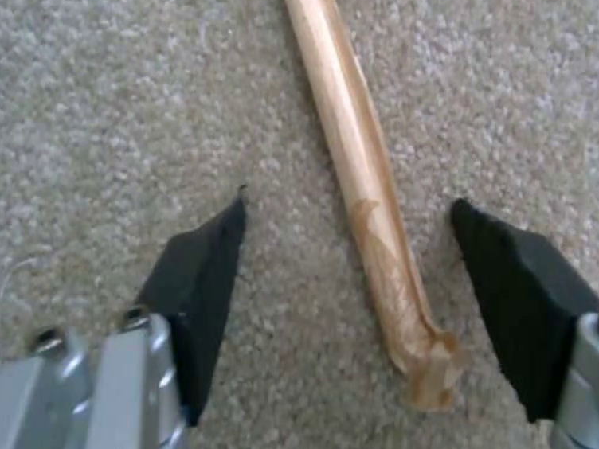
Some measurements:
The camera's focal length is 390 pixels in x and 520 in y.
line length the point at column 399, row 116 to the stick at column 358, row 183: 2.9 cm
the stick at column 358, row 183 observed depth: 13.8 cm
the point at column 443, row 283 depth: 14.2 cm
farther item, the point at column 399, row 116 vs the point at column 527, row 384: The point at column 399, row 116
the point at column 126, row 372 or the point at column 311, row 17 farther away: The point at column 311, row 17
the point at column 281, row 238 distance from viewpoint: 14.7 cm
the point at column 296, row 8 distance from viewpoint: 14.7 cm
